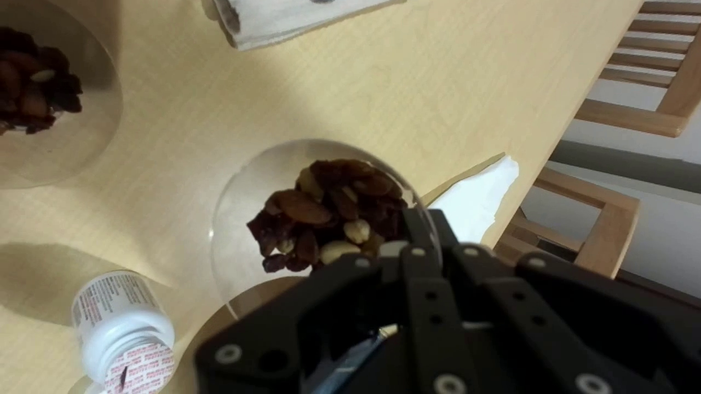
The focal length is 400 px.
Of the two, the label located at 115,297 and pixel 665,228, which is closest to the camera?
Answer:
label located at 115,297
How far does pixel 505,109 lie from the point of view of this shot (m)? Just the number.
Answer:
0.542
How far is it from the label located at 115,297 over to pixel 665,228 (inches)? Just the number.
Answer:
67.6
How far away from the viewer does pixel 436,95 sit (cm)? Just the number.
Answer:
45.2
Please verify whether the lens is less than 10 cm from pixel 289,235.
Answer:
No
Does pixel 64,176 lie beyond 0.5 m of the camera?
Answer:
No
